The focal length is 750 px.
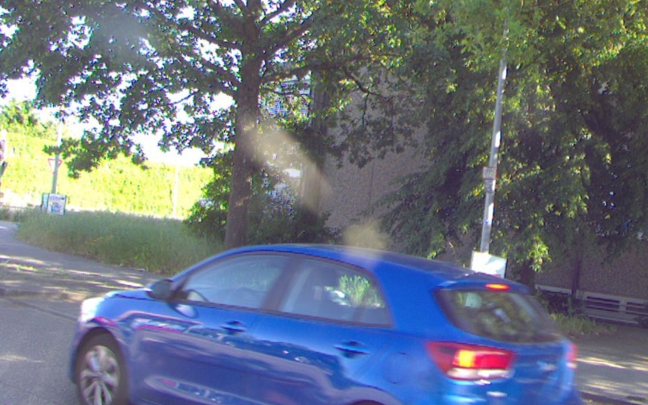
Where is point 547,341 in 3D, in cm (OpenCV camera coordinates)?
(121, 73, 389)

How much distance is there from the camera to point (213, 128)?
21990 mm

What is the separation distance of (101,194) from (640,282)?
65.1 m

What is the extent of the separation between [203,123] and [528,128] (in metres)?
11.0

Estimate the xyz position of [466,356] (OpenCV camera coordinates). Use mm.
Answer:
(725, 752, 3706)

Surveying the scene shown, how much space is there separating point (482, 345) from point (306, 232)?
14.8m

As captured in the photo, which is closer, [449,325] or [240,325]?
[449,325]

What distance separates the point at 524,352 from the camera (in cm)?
371

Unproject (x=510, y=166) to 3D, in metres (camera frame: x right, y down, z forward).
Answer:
(3.47, -0.64, 13.56)

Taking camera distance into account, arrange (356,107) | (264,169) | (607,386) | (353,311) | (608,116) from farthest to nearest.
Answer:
(264,169) > (356,107) > (608,116) > (353,311) > (607,386)

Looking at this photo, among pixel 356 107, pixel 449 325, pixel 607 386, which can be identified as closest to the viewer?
pixel 449 325

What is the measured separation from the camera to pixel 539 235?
13294 millimetres

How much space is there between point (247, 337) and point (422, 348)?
1.28m

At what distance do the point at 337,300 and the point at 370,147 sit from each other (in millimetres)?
17605

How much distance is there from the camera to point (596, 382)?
13.3ft

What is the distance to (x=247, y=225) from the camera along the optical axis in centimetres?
1722

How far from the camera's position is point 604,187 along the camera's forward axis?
1478cm

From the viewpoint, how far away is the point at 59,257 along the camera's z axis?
59.0ft

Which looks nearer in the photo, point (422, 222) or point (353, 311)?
point (353, 311)

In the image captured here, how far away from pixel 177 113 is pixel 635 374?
13.9 m

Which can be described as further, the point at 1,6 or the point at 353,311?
the point at 1,6

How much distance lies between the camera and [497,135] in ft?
39.2

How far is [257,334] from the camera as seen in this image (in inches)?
183
